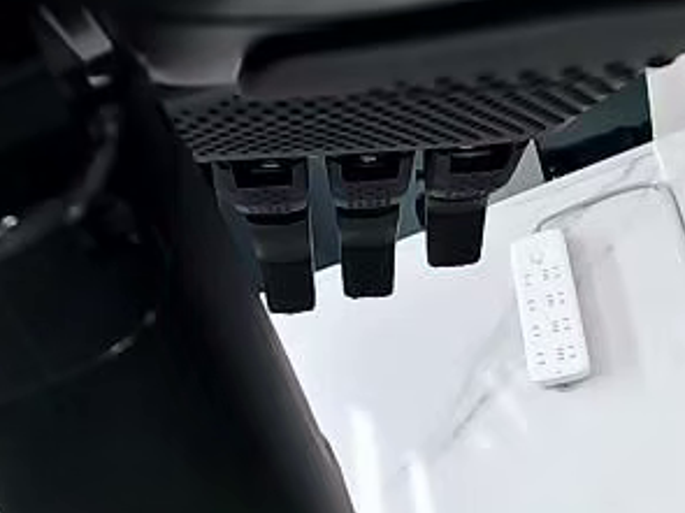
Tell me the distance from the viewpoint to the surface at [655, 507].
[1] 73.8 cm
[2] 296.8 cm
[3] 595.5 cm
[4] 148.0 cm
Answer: 1
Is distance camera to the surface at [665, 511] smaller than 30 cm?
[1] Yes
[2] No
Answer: 2
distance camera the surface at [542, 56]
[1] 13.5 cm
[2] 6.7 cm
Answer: 2
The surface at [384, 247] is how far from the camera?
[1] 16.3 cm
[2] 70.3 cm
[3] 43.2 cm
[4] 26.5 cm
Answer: 1
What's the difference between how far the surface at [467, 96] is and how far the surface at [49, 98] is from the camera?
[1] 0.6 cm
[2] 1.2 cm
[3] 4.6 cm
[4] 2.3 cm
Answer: 4
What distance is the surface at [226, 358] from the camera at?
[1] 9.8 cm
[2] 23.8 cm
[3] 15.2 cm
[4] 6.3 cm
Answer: 4
